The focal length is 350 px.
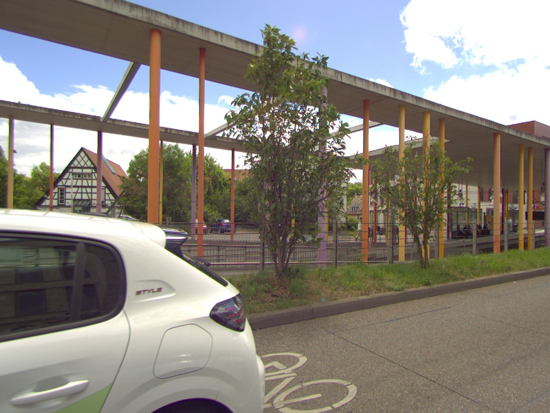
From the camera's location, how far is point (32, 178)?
63915 mm

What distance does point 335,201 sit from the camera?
19.6 feet

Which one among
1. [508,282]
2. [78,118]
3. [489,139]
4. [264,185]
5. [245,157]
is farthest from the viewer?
[489,139]

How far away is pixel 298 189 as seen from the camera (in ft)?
18.6

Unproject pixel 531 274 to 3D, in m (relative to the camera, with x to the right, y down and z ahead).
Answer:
(6.08, 1.55, 8.63)

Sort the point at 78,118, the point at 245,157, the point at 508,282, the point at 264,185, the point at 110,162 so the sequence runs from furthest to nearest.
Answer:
the point at 110,162
the point at 78,118
the point at 508,282
the point at 245,157
the point at 264,185

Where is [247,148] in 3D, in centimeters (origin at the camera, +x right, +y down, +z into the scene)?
(-48, -96, 600)

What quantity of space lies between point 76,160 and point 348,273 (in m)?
57.4

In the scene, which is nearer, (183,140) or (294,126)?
(294,126)

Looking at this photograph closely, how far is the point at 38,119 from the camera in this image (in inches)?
721

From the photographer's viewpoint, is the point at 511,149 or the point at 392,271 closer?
the point at 392,271

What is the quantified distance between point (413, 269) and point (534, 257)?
15.8 feet

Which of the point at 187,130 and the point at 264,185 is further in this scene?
the point at 187,130

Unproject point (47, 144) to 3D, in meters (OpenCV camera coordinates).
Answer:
(-12.39, -3.22, 18.42)

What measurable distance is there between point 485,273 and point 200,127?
790 centimetres

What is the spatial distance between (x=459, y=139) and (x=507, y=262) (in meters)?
13.8

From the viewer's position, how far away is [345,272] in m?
6.77

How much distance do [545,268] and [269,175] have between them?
27.0 ft

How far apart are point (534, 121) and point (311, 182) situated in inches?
2663

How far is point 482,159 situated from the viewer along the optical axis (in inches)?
1060

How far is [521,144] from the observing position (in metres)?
21.7

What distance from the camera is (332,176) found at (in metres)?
5.66

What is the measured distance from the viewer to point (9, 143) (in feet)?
56.3
